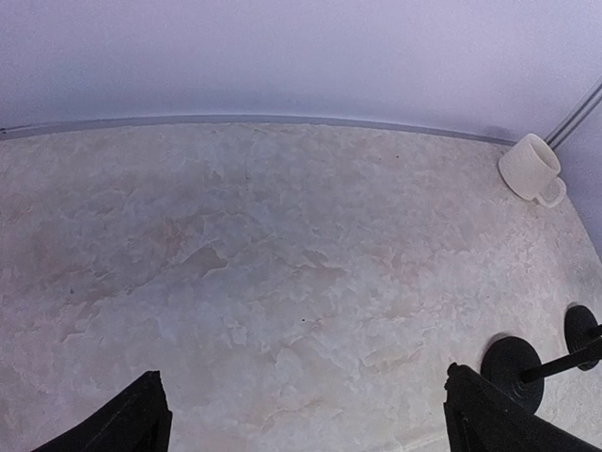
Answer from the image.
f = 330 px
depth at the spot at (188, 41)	33.4 cm
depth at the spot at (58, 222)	28.2 cm
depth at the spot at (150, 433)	8.0 cm
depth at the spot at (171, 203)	33.1 cm
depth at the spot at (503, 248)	43.4 cm
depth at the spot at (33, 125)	34.6 cm
